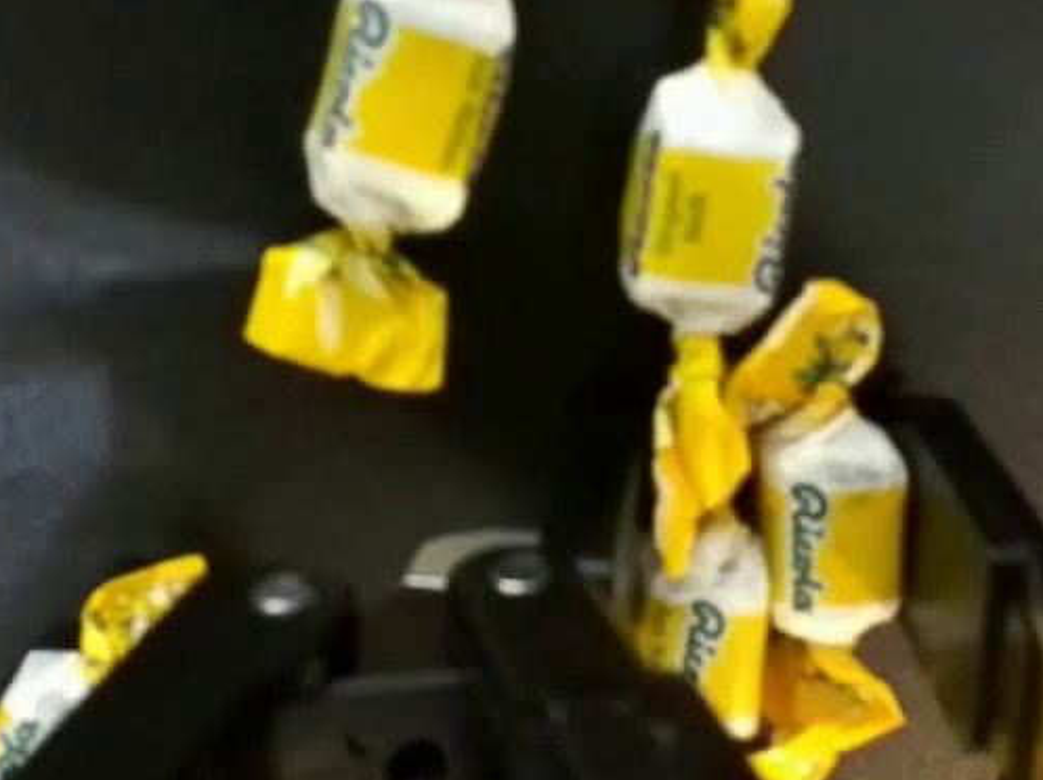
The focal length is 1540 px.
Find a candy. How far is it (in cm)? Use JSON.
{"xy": [347, 309], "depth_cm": 15.3}
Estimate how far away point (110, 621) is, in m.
0.163
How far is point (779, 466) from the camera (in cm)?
15.9
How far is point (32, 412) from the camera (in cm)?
16.4
